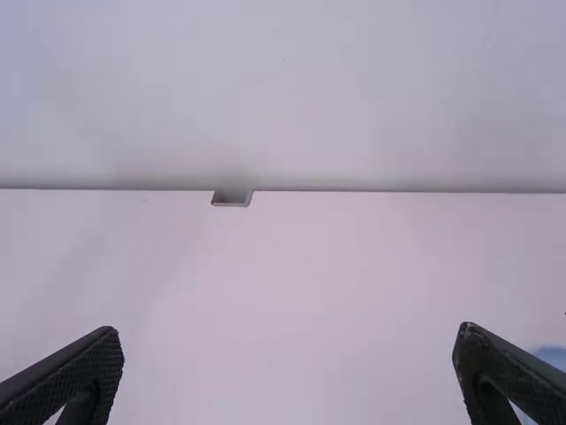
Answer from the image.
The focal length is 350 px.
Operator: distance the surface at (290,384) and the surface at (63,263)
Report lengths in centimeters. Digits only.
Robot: 39.1
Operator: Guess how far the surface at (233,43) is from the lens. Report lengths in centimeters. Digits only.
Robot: 38.9
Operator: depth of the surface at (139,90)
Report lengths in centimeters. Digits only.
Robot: 46.2
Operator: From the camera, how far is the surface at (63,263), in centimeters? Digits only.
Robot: 52.0
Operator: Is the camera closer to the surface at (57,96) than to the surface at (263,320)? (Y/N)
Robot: N
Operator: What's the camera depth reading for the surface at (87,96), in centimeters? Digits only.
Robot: 48.5
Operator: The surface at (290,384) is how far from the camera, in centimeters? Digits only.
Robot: 36.0
